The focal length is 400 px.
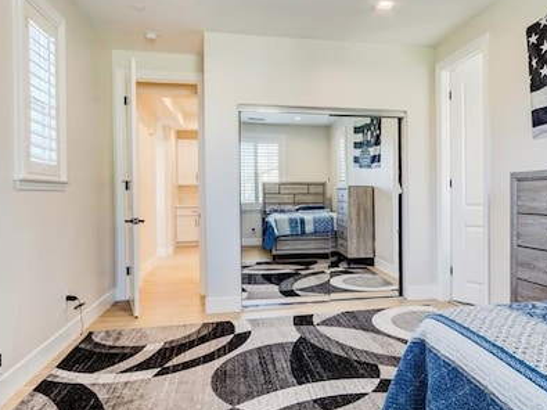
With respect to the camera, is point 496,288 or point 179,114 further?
point 179,114

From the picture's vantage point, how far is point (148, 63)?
427 cm

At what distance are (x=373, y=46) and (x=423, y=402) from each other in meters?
3.50

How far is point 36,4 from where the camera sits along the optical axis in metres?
2.69

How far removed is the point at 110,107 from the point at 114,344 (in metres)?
2.35

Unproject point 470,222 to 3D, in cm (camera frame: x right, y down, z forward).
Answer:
(188, 17, 355)

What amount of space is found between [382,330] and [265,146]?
2.13 meters

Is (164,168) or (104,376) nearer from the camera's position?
(104,376)

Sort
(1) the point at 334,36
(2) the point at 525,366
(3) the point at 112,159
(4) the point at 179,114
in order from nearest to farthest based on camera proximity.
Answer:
(2) the point at 525,366
(1) the point at 334,36
(3) the point at 112,159
(4) the point at 179,114

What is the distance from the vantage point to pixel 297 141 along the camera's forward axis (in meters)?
4.19

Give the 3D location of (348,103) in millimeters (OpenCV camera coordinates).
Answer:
(748, -1003, 3804)

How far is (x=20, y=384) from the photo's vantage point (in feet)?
8.17

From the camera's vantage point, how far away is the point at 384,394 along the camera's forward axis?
203 centimetres

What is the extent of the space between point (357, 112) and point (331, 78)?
0.43 meters

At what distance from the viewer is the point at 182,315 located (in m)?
3.73

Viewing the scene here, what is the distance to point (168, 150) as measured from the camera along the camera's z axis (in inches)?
289

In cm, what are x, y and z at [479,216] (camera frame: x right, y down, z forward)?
(191, 11, 343)

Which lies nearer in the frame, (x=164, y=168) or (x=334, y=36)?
(x=334, y=36)

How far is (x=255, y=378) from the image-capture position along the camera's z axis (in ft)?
7.72

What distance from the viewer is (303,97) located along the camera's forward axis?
3.77m

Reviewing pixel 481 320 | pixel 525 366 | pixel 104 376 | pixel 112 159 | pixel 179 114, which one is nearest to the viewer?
pixel 525 366

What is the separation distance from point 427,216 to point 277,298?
1.74 metres

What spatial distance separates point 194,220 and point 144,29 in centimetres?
476
